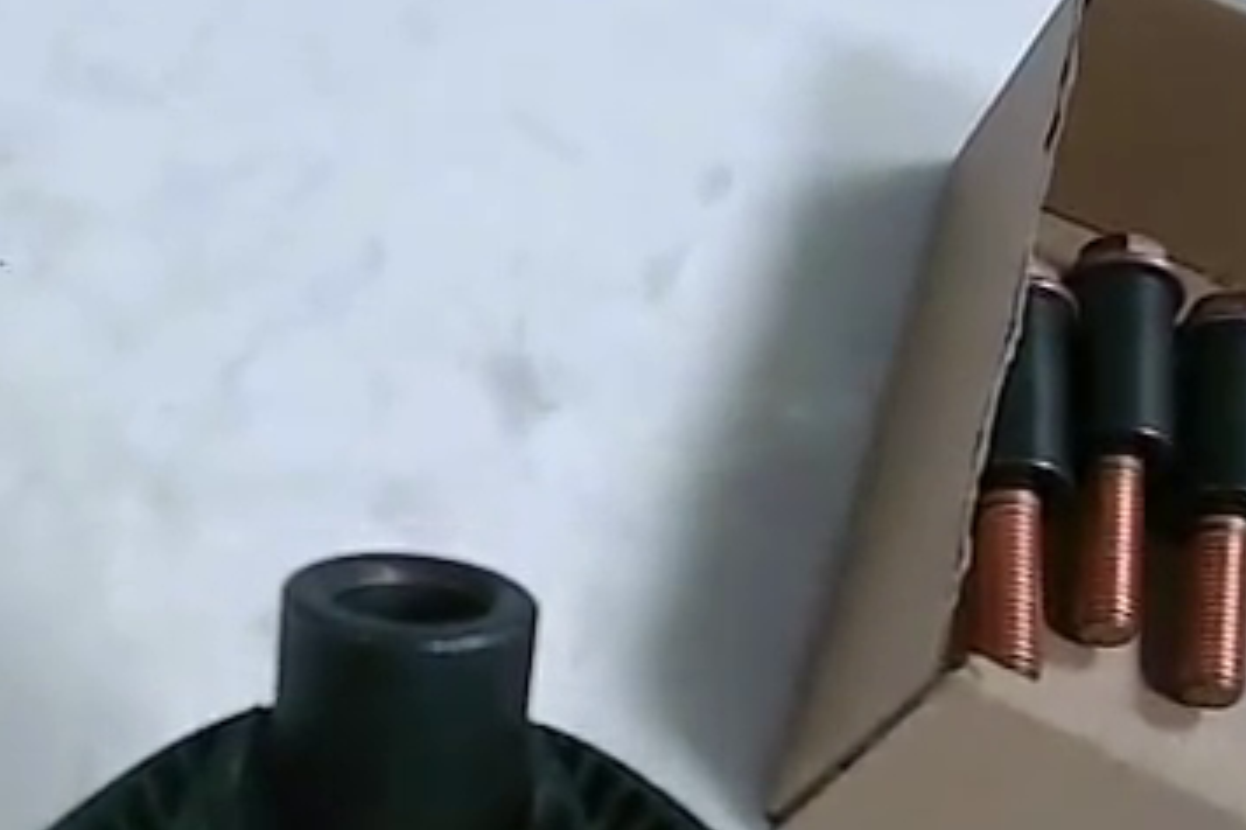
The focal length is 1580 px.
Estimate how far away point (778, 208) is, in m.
0.275
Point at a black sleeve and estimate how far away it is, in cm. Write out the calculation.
Location: (383, 719)
Edge pixels: (253, 819), (565, 819)
Apparent size = 565 − 253 = 312 px
True size ≈ 2.4 cm
Depth = focal length × true size / apparent size = 1580 × 2.4 / 312 = 12.2 cm
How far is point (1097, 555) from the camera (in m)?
0.221
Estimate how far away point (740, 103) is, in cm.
28.9
